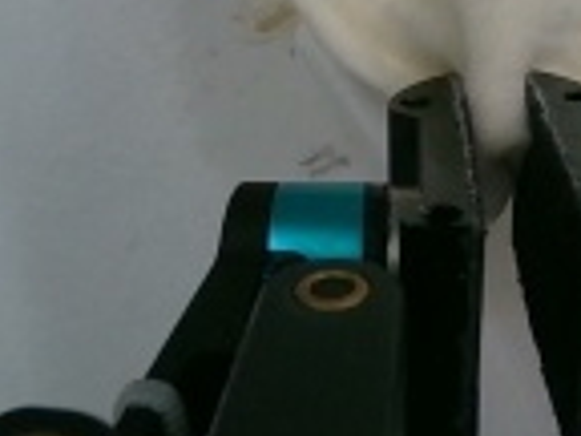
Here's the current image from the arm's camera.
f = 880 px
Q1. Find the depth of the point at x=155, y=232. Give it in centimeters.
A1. 16.5

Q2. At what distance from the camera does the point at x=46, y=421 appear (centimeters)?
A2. 6.2

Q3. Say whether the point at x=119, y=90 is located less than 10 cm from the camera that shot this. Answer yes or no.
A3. no

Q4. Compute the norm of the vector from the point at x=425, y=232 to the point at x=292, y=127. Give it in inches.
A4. 3.8

